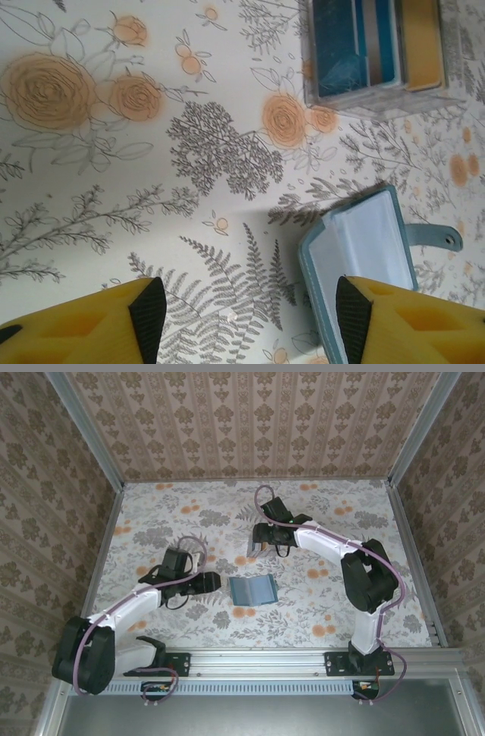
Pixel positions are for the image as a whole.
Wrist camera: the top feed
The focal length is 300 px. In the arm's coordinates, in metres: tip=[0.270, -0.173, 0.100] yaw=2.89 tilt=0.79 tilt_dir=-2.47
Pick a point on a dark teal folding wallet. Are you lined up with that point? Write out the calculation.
Dark teal folding wallet: at (364, 262)
Where the gripper would land if it went straight down: (170, 263)
Gap right in the image ~ 0.154 m
Gap up in the image ~ -0.010 m
Image right, in the arm's axes = (cos(yaw), sin(yaw)) = (cos(2.89), sin(2.89)) = (-0.969, 0.249)
Image up, in the arm's axes = (-sin(yaw), cos(yaw)) = (-0.249, -0.969)
Move = gap right * image right + gap up * image up = 0.154 * (-0.969, 0.249) + (-0.010) * (-0.249, -0.969) = (-0.147, 0.048) m
New position = tip + move = (0.270, -0.173) + (-0.147, 0.048) = (0.123, -0.125) m
Distance to move = sqrt((-0.147)**2 + 0.048**2) = 0.155 m
Lined up (within 0.02 m)? 0.155 >= 0.02, so no
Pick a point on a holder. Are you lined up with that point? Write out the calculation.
Holder: at (379, 94)
Where the gripper would land if it went straight down: (170, 263)
Gap right in the image ~ 0.136 m
Gap up in the image ~ 0.113 m
Image right, in the arm's axes = (cos(yaw), sin(yaw)) = (cos(2.89), sin(2.89)) = (-0.969, 0.249)
Image up, in the arm's axes = (-sin(yaw), cos(yaw)) = (-0.249, -0.969)
Move = gap right * image right + gap up * image up = 0.136 * (-0.969, 0.249) + 0.113 * (-0.249, -0.969) = (-0.160, -0.076) m
New position = tip + move = (0.270, -0.173) + (-0.160, -0.076) = (0.110, -0.249) m
Distance to move = sqrt((-0.160)**2 + (-0.076)**2) = 0.177 m
Lined up (within 0.02 m)? 0.177 >= 0.02, so no
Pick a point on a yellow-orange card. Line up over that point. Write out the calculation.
Yellow-orange card: at (420, 39)
Where the gripper would land if it went straight down: (170, 263)
Gap right in the image ~ 0.164 m
Gap up in the image ~ 0.155 m
Image right, in the arm's axes = (cos(yaw), sin(yaw)) = (cos(2.89), sin(2.89)) = (-0.969, 0.249)
Image up, in the arm's axes = (-sin(yaw), cos(yaw)) = (-0.249, -0.969)
Move = gap right * image right + gap up * image up = 0.164 * (-0.969, 0.249) + 0.155 * (-0.249, -0.969) = (-0.198, -0.109) m
New position = tip + move = (0.270, -0.173) + (-0.198, -0.109) = (0.072, -0.282) m
Distance to move = sqrt((-0.198)**2 + (-0.109)**2) = 0.226 m
Lined up already (within 0.02 m)? 0.226 >= 0.02, so no
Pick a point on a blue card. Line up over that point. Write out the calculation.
Blue card: at (337, 42)
Where the gripper would land if it went straight down: (170, 263)
Gap right in the image ~ 0.114 m
Gap up in the image ~ 0.156 m
Image right, in the arm's axes = (cos(yaw), sin(yaw)) = (cos(2.89), sin(2.89)) = (-0.969, 0.249)
Image up, in the arm's axes = (-sin(yaw), cos(yaw)) = (-0.249, -0.969)
Move = gap right * image right + gap up * image up = 0.114 * (-0.969, 0.249) + 0.156 * (-0.249, -0.969) = (-0.149, -0.123) m
New position = tip + move = (0.270, -0.173) + (-0.149, -0.123) = (0.121, -0.296) m
Distance to move = sqrt((-0.149)**2 + (-0.123)**2) = 0.193 m
Lined up already (within 0.02 m)? 0.193 >= 0.02, so no
